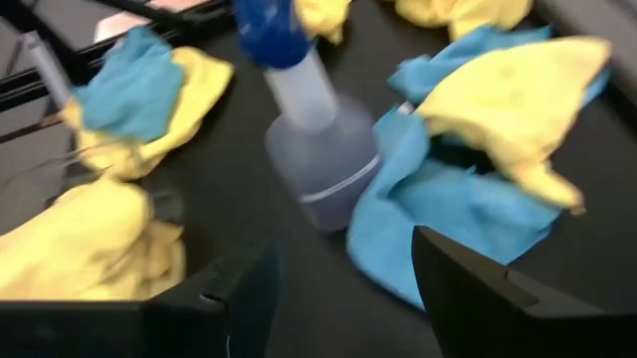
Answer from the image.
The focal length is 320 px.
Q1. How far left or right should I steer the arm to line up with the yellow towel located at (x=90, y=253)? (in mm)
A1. Roughly 214mm left.

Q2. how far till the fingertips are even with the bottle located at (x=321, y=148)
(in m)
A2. About 0.147m, forward only.

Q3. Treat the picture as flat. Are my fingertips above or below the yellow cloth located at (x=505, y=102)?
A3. In the picture, the fingertips are below the yellow cloth located at (x=505, y=102).

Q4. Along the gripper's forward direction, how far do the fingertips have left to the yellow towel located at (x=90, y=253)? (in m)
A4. Around 0.145m to go.

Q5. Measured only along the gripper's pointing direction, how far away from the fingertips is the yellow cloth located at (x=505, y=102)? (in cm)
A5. 24.6cm in the pointing direction.

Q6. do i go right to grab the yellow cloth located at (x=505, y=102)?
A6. yes

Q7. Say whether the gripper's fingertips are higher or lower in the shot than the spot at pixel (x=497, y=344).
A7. In the shot, the gripper's fingertips appear higher than the spot at pixel (x=497, y=344).

